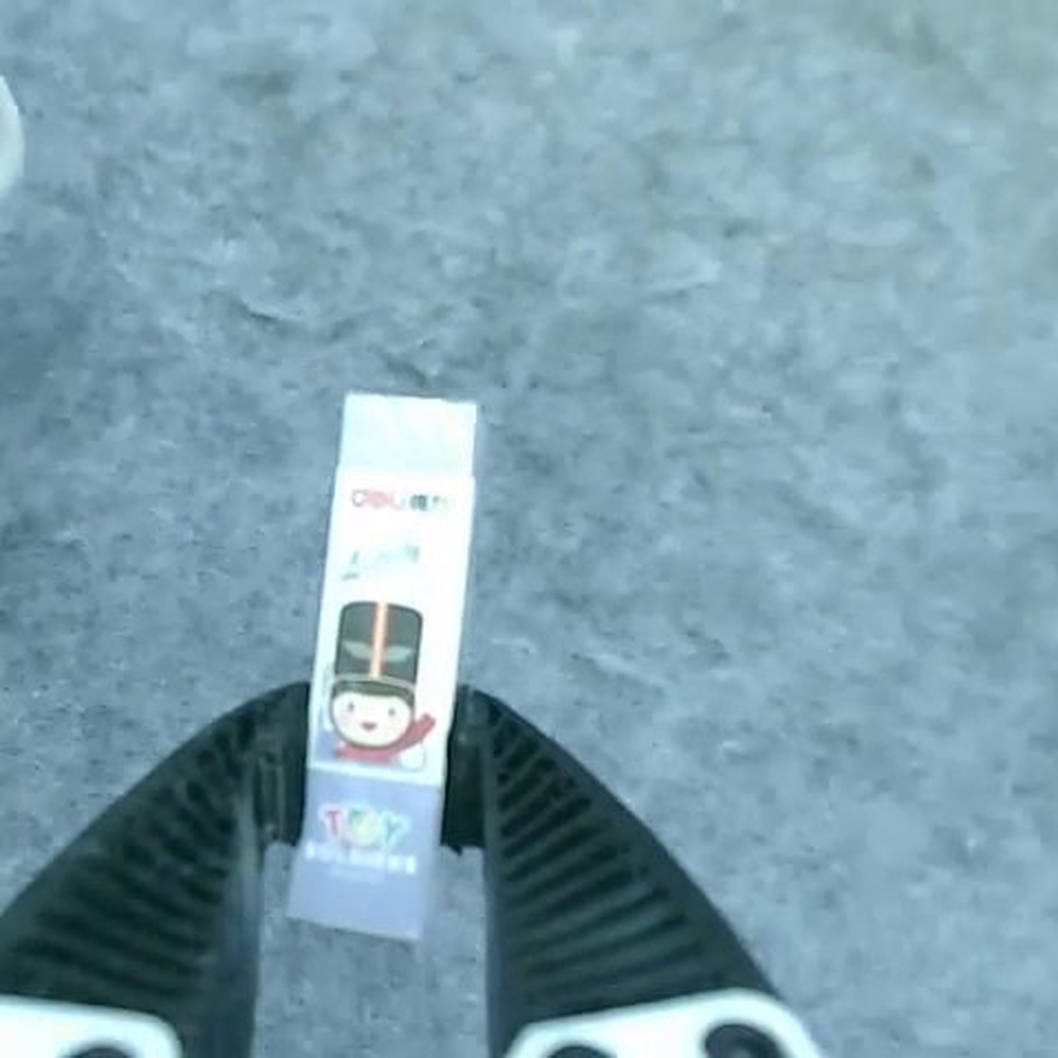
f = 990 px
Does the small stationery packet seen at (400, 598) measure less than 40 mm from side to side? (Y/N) Y
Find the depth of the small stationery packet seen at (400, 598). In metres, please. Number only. 0.120
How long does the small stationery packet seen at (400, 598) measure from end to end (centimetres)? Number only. 6.4
